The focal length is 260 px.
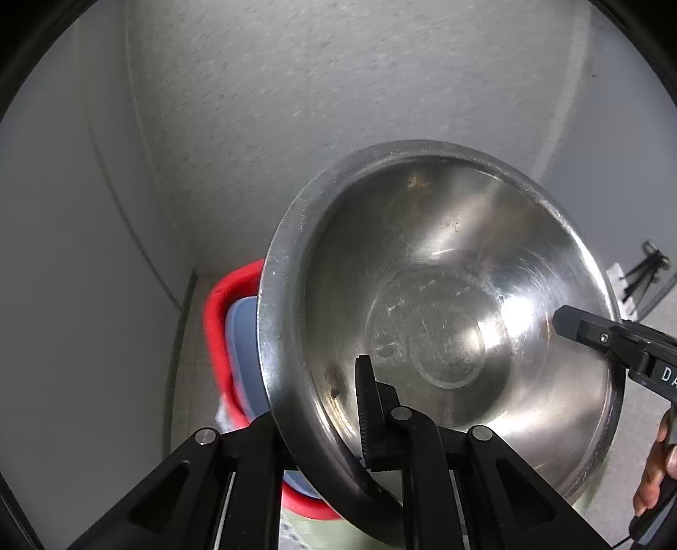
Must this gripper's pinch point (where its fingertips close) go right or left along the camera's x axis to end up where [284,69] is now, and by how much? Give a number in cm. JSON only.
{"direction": "left", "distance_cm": 17.9}

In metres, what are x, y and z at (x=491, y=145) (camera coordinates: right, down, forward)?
(0.634, -0.601, 0.821)

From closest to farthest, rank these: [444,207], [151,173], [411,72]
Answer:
[444,207] < [411,72] < [151,173]

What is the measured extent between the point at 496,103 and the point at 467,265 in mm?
982

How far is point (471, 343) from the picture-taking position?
0.165m

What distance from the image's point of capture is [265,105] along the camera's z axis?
2.414 ft

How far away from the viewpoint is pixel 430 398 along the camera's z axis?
0.150 meters

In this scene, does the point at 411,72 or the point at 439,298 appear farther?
the point at 411,72

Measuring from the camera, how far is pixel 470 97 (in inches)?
26.21

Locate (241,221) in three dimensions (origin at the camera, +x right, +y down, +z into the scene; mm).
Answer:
(-471, -340, 1184)

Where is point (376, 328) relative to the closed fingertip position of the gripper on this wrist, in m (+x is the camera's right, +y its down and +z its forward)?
(0.024, -0.012, 0.027)

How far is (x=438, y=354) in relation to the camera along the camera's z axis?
16.1 centimetres

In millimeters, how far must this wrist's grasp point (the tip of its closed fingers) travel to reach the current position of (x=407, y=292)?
69

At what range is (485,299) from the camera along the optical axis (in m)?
0.169

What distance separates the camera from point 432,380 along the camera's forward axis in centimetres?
15.6

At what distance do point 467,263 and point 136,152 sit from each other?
117.2cm

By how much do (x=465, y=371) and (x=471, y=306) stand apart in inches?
1.84

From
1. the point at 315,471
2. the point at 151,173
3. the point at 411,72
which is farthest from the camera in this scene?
the point at 151,173

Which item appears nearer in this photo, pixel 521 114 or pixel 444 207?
pixel 444 207

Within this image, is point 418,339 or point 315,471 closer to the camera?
point 315,471

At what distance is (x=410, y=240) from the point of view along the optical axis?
16.4cm

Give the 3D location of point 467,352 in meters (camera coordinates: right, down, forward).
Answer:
(0.090, 0.043, 0.163)

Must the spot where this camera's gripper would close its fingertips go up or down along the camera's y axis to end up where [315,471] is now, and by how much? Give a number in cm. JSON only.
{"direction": "down", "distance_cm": 2.2}

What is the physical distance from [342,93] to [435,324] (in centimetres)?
89.0

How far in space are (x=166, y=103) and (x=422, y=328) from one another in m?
1.143

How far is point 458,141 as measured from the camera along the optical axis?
2.743 feet

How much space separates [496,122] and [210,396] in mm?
1704
